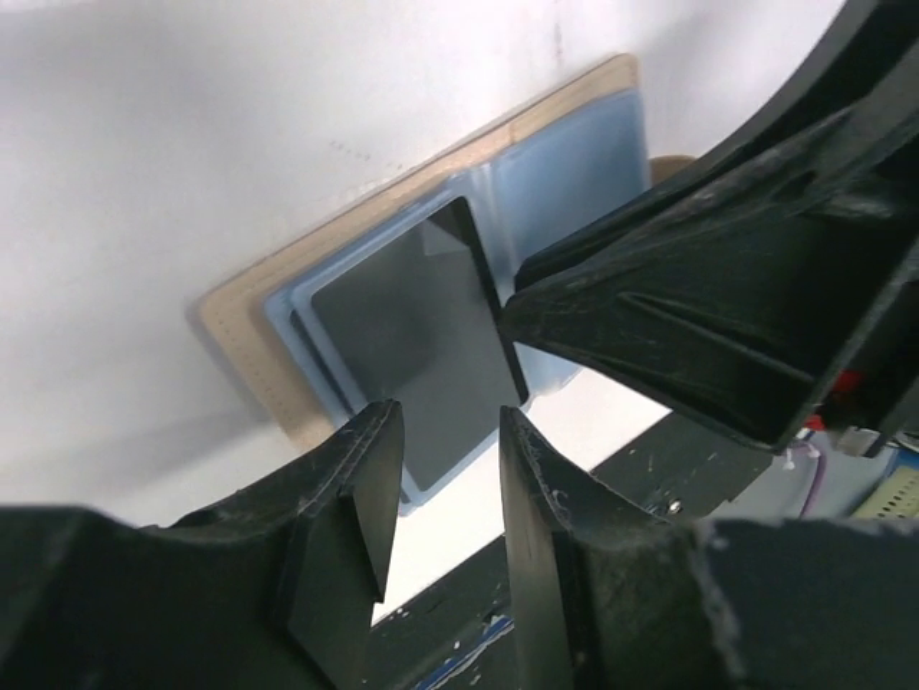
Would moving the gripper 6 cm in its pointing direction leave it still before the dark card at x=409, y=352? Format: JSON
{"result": false}
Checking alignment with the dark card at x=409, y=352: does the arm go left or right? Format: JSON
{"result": "left"}
